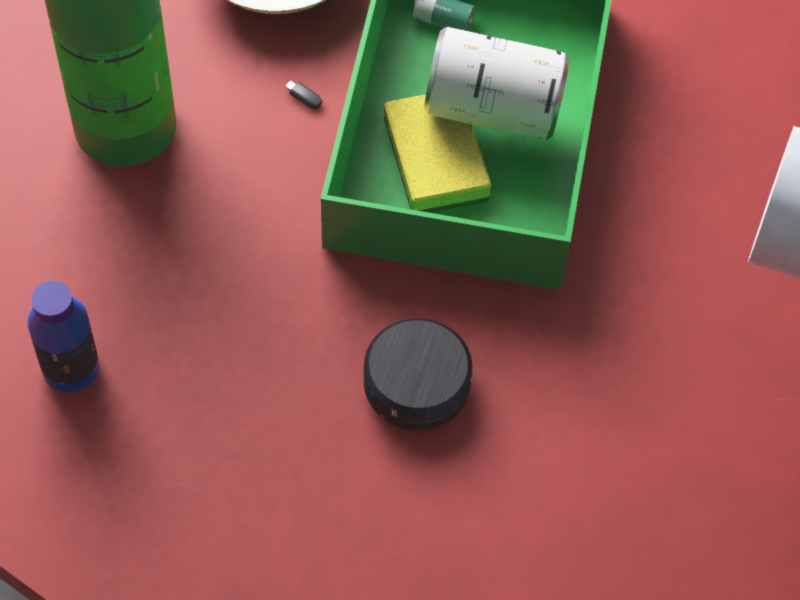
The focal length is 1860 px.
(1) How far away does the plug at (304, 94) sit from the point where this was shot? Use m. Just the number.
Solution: 1.60
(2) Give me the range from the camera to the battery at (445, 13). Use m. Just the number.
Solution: 1.63
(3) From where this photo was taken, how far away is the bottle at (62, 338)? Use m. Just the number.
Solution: 1.40
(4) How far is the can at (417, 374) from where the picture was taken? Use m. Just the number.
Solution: 1.44
